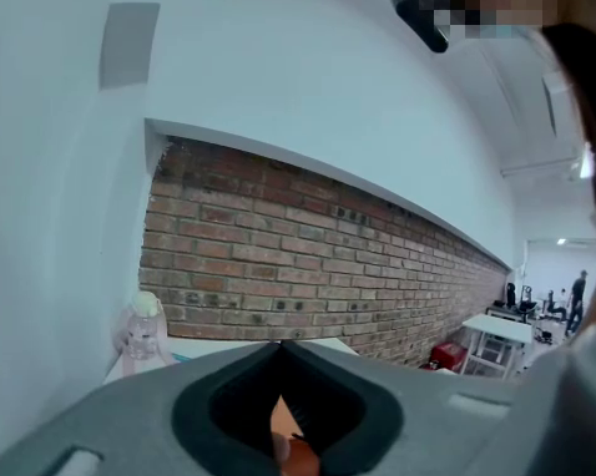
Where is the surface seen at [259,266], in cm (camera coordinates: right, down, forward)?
(-13.6, 10.1, 66.0)

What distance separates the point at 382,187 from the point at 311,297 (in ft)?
1.75

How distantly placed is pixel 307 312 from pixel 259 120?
716 mm

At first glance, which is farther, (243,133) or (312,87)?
(312,87)

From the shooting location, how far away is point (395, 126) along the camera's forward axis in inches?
31.64

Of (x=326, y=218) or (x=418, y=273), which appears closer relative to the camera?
(x=326, y=218)

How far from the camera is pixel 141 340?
1.153 feet

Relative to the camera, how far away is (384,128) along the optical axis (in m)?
0.76

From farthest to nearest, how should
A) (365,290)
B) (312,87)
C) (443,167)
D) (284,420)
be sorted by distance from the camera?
1. (443,167)
2. (365,290)
3. (312,87)
4. (284,420)

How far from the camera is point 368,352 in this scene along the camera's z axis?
35.39 inches

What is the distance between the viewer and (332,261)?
0.79 meters

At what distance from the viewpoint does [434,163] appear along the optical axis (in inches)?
37.69

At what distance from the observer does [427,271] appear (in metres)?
1.13

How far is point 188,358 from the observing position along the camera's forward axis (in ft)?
1.43

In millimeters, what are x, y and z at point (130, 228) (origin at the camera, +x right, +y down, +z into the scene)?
(-482, -36, 427)

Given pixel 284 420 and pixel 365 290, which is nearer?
pixel 284 420

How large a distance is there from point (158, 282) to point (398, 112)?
1287 mm

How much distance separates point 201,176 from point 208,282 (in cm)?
36.4

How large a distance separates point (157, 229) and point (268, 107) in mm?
528

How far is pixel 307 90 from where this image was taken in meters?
0.59

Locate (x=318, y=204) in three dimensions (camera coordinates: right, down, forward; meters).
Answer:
(0.085, -0.136, 0.771)

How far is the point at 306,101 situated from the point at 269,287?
2.233 ft

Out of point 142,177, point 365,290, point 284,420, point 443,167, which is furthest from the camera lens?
point 443,167
